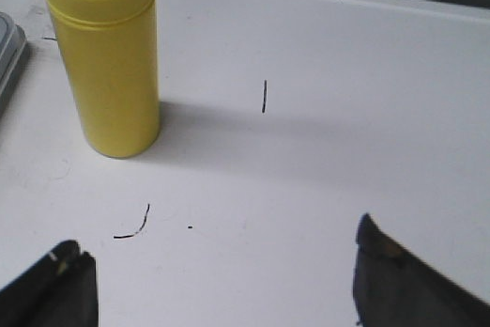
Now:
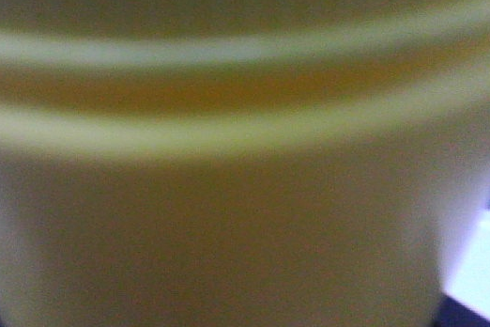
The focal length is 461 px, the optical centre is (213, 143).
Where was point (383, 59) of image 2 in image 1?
out of view
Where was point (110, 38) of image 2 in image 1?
out of view
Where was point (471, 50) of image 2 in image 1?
out of view
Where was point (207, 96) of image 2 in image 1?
out of view
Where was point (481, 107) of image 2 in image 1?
out of view
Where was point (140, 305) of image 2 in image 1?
on the gripper
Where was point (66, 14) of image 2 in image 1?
out of view
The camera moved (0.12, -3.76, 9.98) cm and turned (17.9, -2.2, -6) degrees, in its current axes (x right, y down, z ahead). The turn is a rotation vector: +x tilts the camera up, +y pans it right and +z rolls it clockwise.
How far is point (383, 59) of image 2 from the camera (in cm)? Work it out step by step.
In image 1: out of view, so can't triangulate
Estimated depth ≈ 17.6 cm
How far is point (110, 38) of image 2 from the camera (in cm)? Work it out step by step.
In image 1: out of view, so can't triangulate
Estimated depth ≈ 17.7 cm
